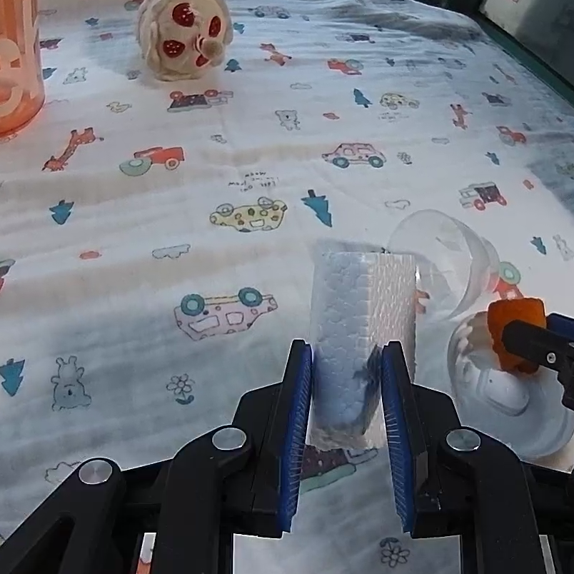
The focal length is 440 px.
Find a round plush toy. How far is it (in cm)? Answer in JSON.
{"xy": [184, 29], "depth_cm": 29.8}
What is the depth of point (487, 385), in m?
0.235
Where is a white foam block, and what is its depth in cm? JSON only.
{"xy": [363, 333], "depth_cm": 12.0}
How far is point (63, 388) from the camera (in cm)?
16.5
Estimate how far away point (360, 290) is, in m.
0.122
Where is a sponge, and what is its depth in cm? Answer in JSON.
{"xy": [513, 311], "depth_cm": 23.8}
